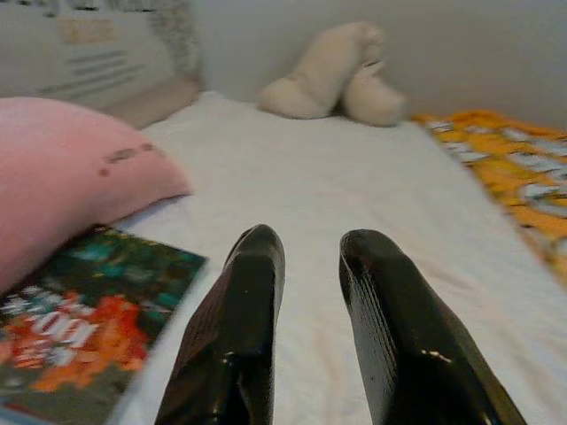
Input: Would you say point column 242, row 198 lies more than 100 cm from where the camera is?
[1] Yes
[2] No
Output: 2
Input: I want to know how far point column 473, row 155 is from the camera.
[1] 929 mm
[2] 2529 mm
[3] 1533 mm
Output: 1
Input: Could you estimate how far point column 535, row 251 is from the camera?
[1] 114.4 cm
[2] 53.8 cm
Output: 2
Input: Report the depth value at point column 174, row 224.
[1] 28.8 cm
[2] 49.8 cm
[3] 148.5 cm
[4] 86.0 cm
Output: 2
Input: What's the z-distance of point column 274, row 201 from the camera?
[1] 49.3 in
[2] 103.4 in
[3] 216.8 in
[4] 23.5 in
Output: 4
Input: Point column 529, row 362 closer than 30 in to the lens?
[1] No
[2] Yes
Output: 2
